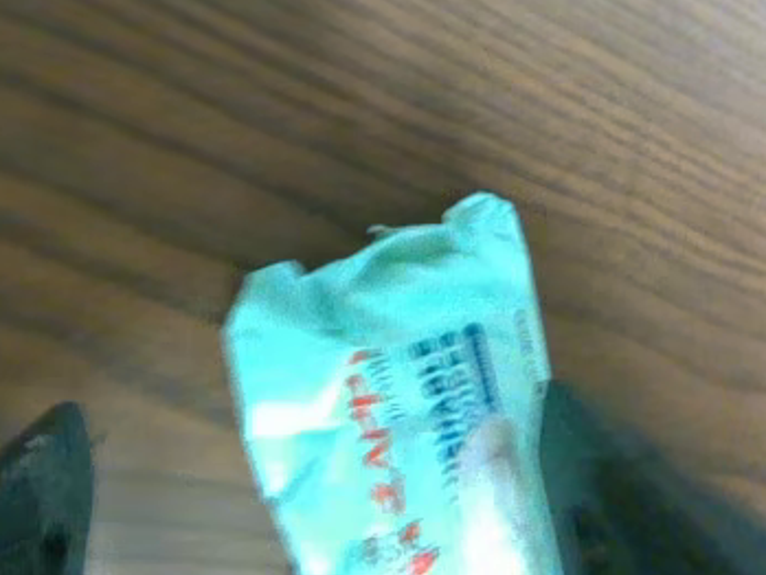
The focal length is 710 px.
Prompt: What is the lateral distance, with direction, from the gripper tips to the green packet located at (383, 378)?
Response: 1.6 centimetres to the right, more or less.

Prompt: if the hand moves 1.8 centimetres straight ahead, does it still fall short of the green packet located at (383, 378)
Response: Yes.

